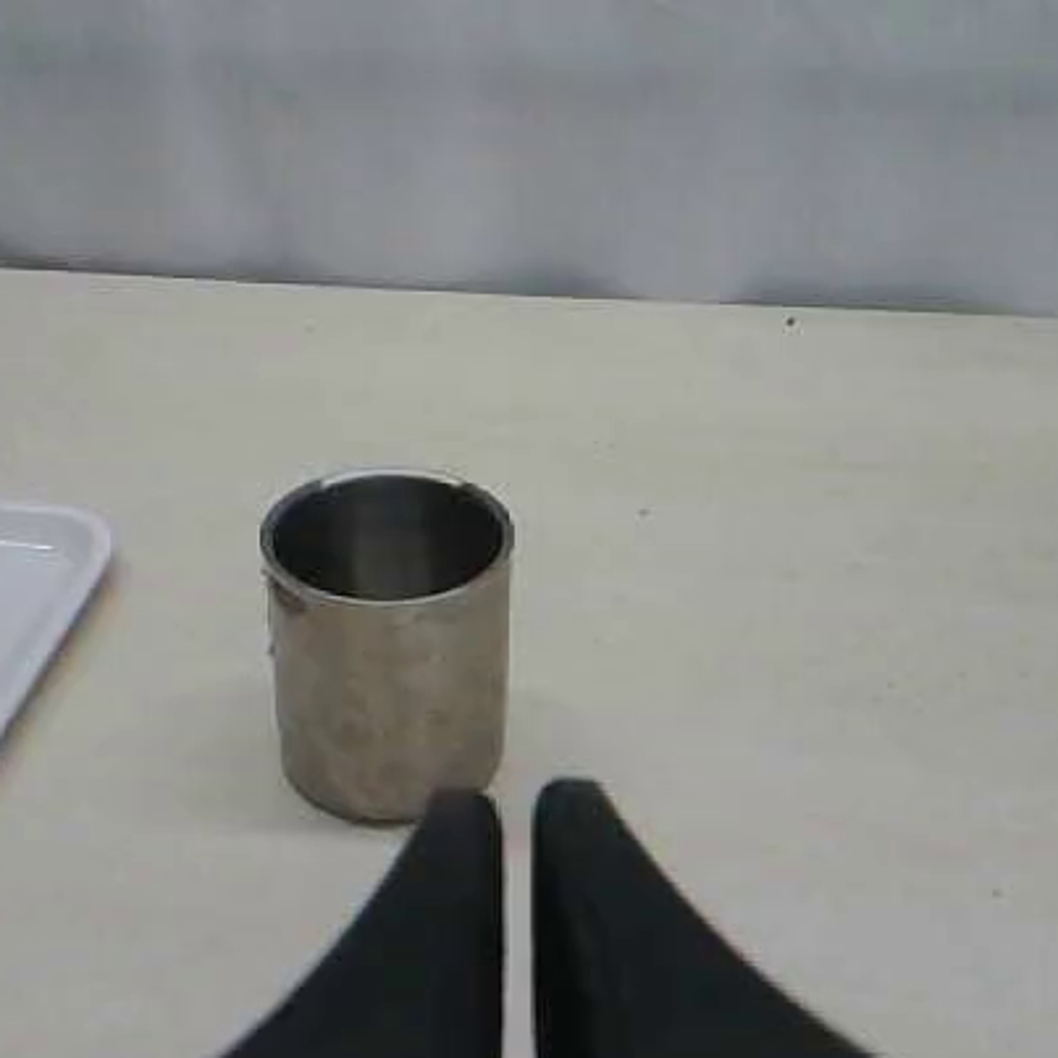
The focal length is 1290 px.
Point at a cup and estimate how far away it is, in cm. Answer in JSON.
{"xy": [389, 647], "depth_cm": 33.8}
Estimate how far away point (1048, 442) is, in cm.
58.7
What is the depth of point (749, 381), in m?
0.632
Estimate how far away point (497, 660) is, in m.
0.374
